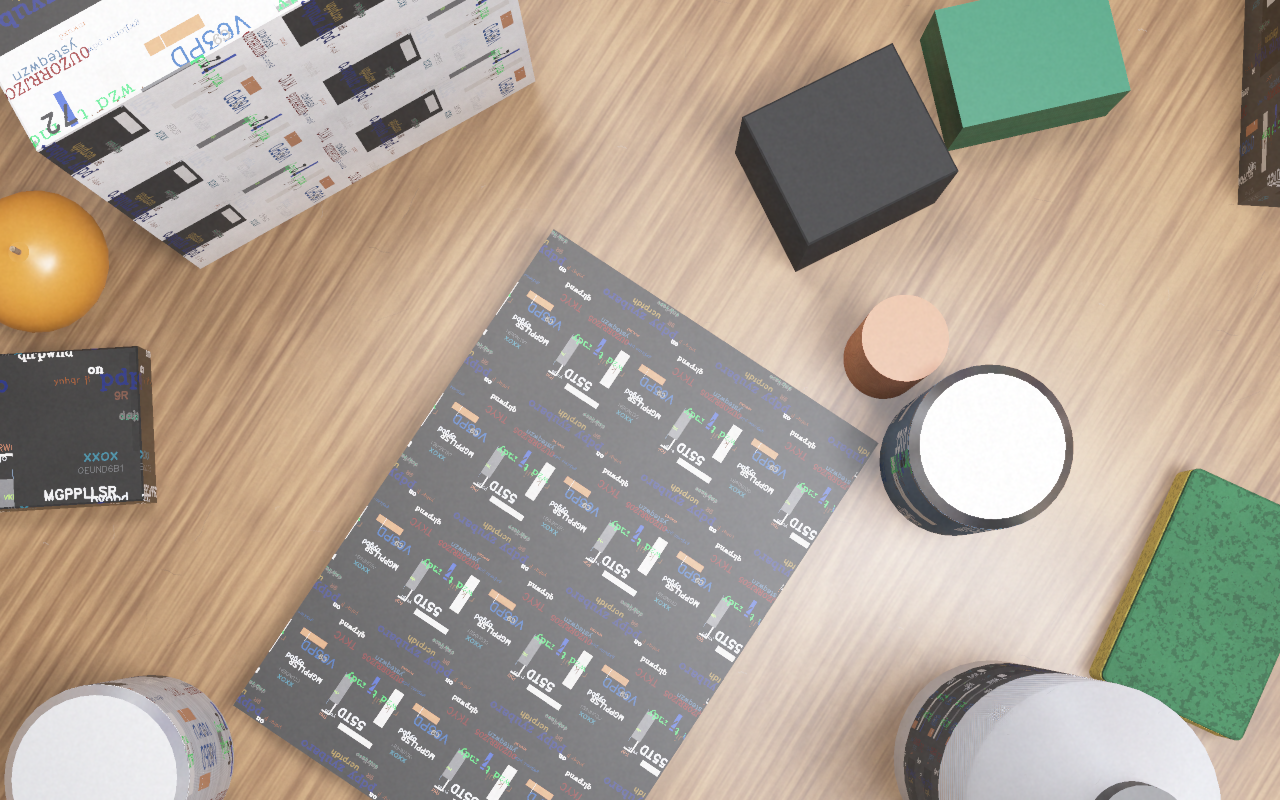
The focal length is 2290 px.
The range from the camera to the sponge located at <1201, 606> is 995 mm.
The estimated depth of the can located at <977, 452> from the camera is 913 mm.
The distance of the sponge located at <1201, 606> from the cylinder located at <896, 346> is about 183 mm.
